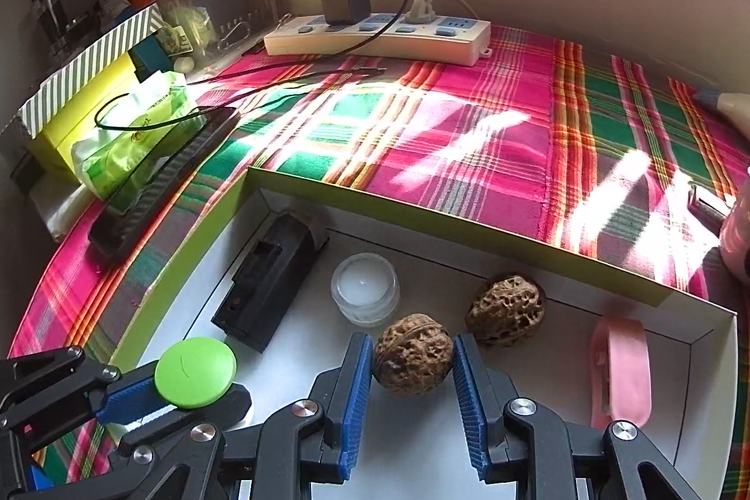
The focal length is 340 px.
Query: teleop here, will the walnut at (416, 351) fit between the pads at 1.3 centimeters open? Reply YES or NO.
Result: NO
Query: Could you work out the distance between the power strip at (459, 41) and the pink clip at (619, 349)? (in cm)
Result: 26.8 centimeters
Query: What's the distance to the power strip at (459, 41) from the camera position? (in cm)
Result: 25.2 centimeters
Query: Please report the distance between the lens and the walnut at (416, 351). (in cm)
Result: 10.8 centimeters
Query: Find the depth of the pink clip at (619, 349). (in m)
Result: 0.104 meters
